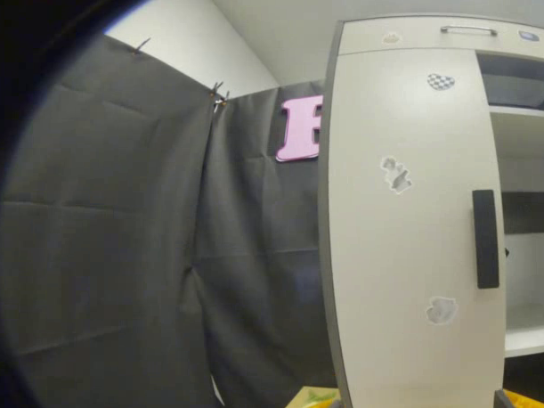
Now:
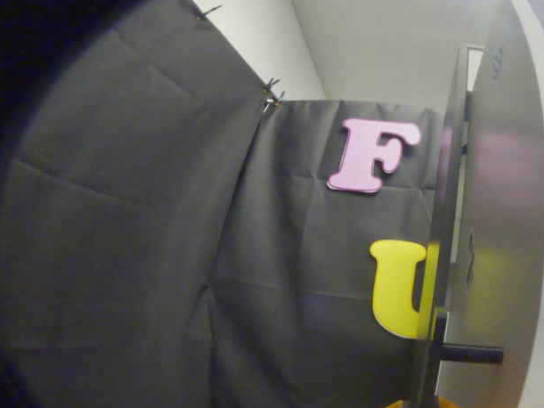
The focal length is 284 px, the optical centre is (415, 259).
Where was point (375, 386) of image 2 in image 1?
hidden
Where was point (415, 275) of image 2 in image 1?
hidden
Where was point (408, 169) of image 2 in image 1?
hidden
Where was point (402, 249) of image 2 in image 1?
hidden
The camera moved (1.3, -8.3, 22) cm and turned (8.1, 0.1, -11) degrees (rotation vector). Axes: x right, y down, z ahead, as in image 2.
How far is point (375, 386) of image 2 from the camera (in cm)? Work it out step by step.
In image 1: hidden, so can't triangulate
Depth ≈ 31.6 cm
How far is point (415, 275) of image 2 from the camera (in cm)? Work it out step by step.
In image 1: hidden, so can't triangulate
Depth ≈ 33.1 cm
